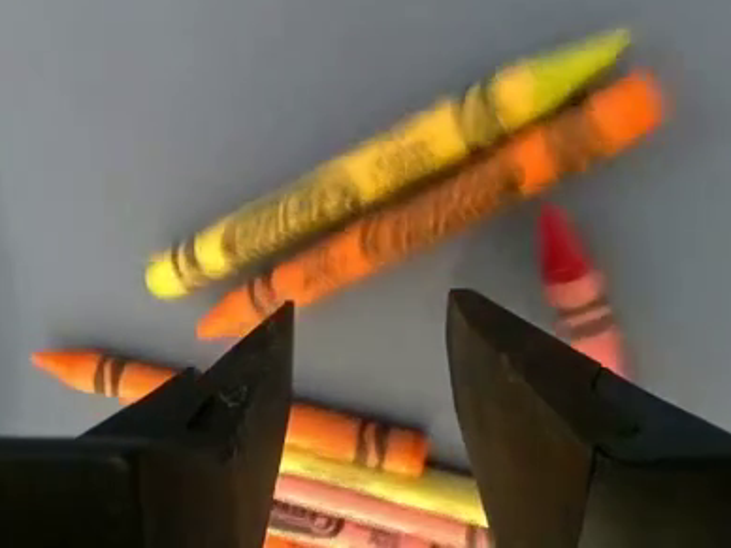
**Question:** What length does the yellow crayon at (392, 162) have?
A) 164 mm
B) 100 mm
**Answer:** B

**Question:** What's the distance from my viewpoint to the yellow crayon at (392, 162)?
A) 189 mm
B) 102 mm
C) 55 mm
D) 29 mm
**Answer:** B

